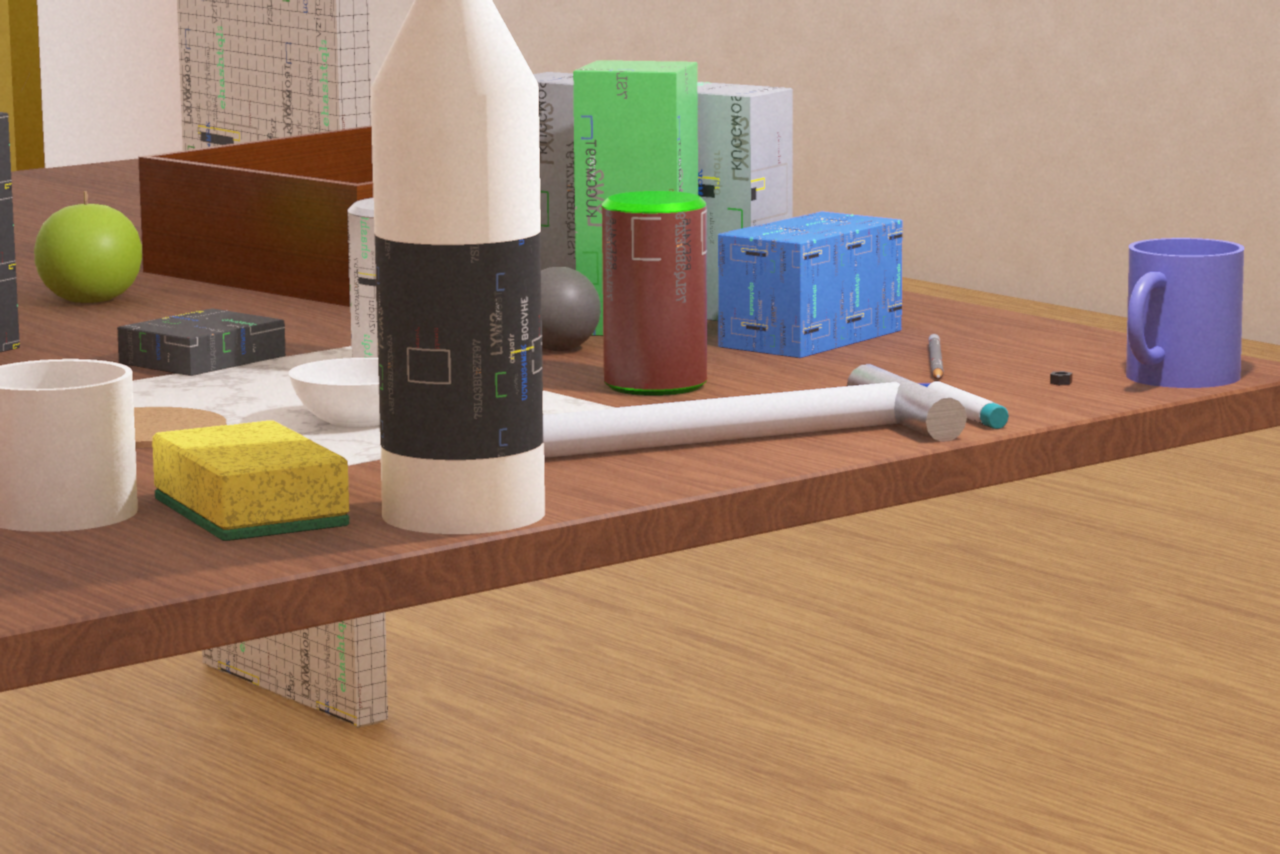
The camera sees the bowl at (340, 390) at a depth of 2.03 meters.
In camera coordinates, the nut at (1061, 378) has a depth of 2.16 meters.
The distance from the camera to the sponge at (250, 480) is 1.78 meters.
